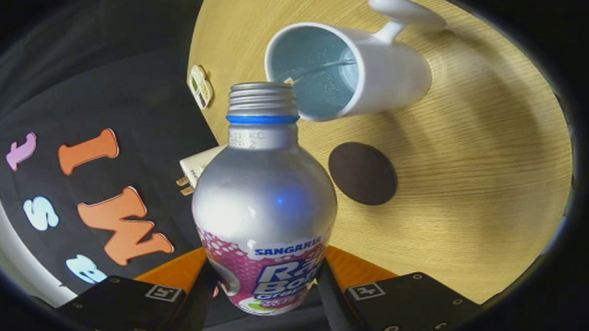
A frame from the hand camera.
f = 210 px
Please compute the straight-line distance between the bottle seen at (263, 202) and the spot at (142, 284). Around 7.0 centimeters.
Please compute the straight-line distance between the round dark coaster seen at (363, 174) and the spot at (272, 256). Around 15.4 centimeters.
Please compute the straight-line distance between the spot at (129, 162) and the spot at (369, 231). Around 62.7 centimeters.
